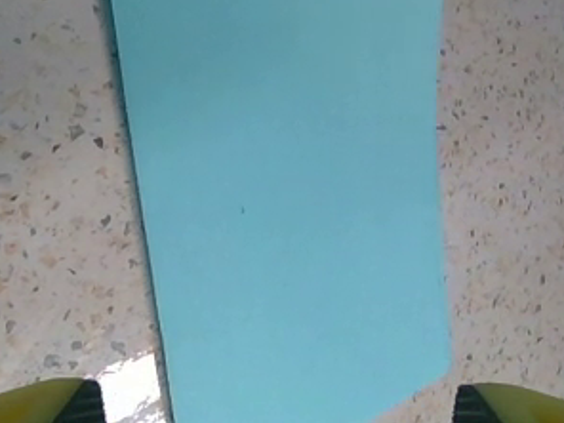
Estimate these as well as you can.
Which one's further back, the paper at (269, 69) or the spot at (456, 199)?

spot at (456, 199)

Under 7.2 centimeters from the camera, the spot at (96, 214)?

No

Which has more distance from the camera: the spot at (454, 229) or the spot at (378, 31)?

spot at (454, 229)

